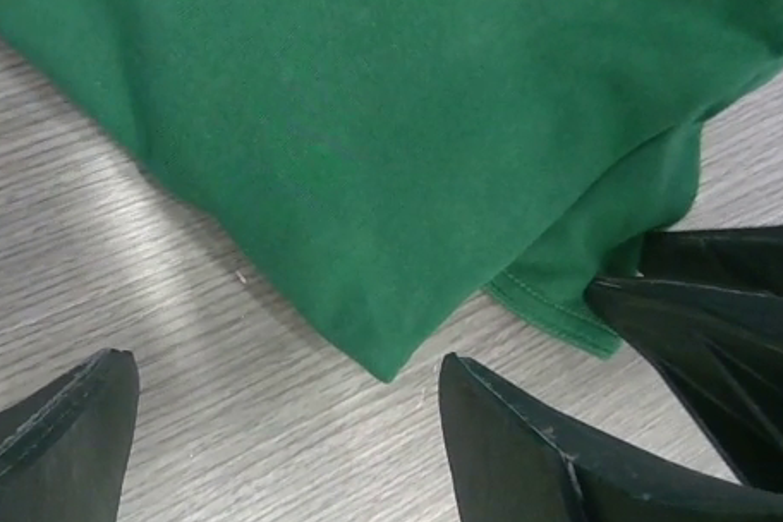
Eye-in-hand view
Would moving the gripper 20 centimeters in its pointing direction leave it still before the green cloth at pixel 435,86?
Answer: No.
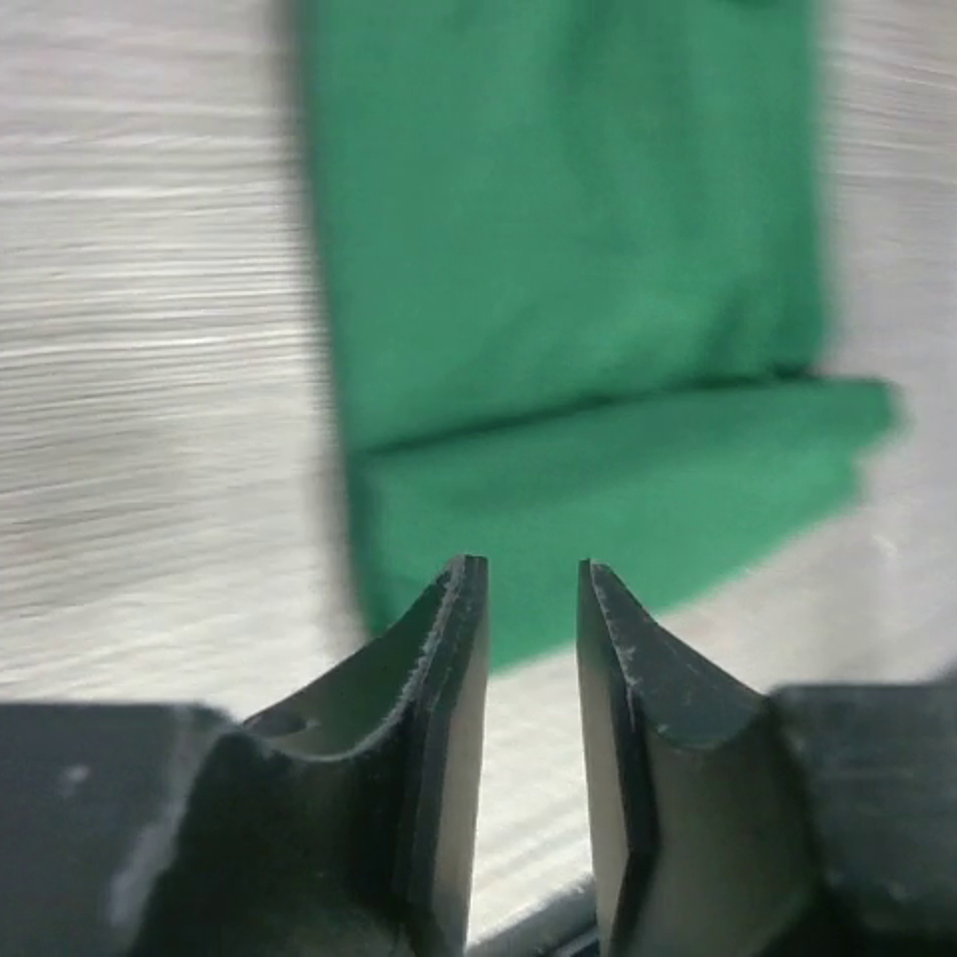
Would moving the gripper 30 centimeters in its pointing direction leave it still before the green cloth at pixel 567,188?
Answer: No.
